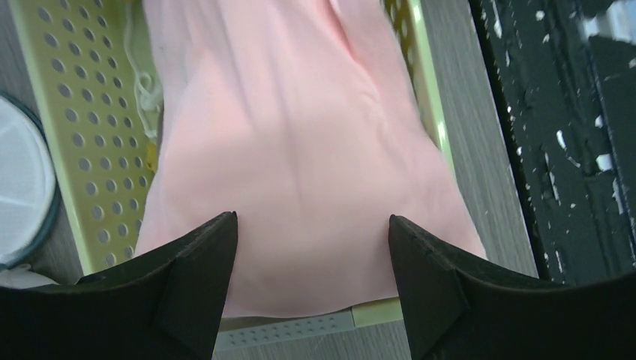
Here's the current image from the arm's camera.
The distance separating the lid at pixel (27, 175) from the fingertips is 25 cm.
